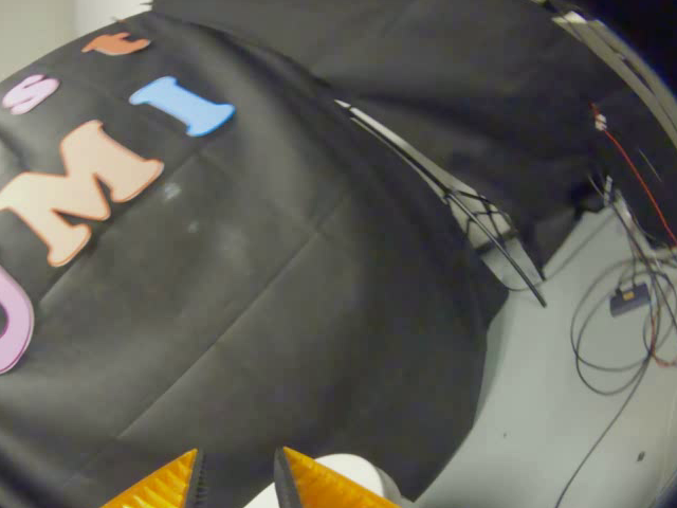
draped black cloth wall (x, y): x=233, y=313
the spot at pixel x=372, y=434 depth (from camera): 57.3 cm
